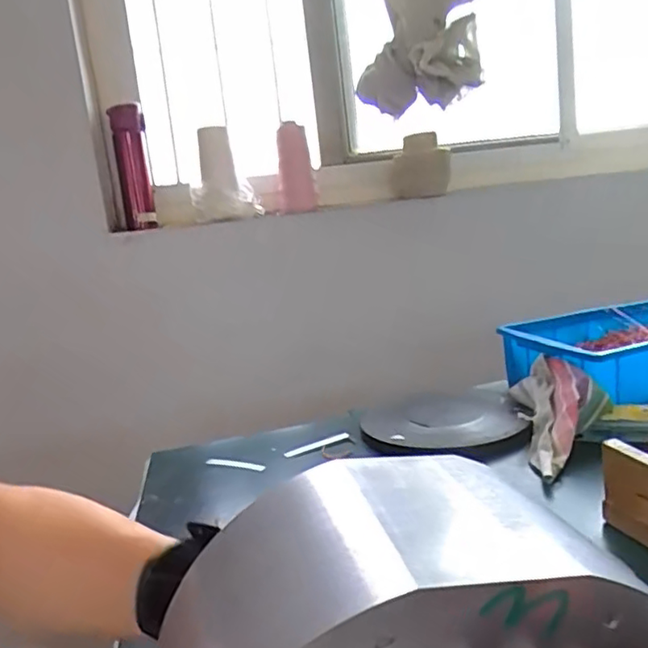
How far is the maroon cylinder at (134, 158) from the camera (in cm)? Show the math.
Edges: (122, 103), (144, 229)
Real span ≈ 22.6 cm
Apparent span = √((144 − 122)² + (229 − 103)²) = 128 px
Focal length ≈ 600 px
Distance = focal length × real span ÷ apparent span = 600 × 22.6 ÷ 128 = 105.9 cm
